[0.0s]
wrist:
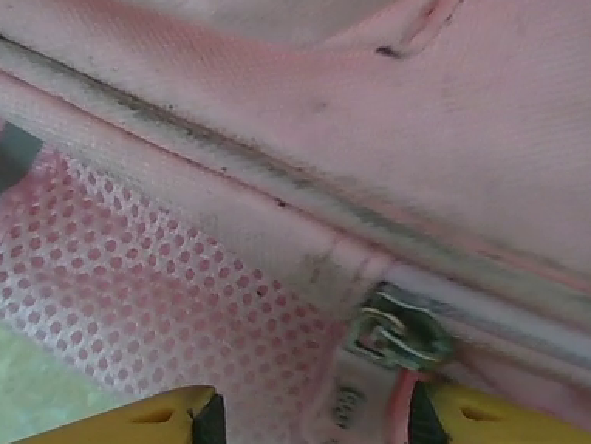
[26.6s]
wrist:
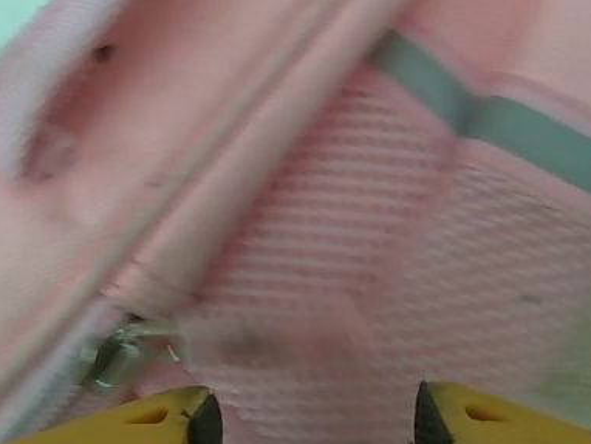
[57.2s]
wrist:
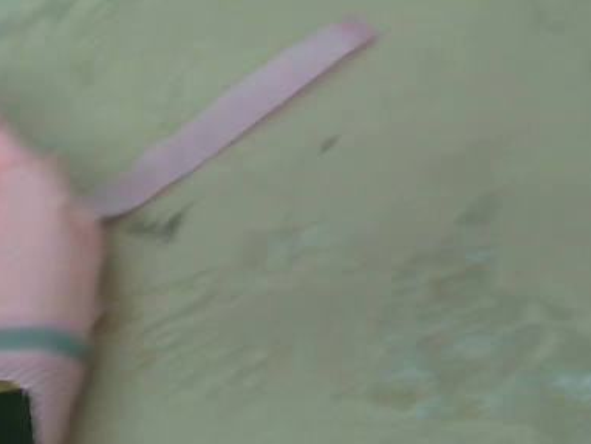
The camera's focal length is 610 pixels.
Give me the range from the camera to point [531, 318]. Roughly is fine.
Around 27 centimetres.
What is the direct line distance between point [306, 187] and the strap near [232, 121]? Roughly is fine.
About 6 centimetres.
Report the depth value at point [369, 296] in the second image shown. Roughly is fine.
11 centimetres from the camera.
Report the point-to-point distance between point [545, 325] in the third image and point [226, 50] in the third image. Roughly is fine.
I'd say 24 centimetres.
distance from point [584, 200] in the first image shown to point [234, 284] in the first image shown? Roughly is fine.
My estimate is 6 centimetres.
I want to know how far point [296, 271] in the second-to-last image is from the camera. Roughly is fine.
I'd say 11 centimetres.
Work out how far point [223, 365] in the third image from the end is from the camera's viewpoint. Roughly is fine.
I'd say 11 centimetres.
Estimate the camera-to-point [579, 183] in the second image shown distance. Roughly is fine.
10 centimetres, roughly.
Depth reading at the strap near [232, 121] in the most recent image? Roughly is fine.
That's 34 centimetres.
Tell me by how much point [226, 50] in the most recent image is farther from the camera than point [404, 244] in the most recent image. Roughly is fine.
Estimated 9 centimetres.
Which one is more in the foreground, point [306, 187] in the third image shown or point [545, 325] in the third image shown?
Going with point [545, 325] in the third image shown.
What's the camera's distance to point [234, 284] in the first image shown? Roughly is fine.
11 centimetres from the camera.
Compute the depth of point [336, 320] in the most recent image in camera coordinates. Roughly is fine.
Looks like 28 centimetres.
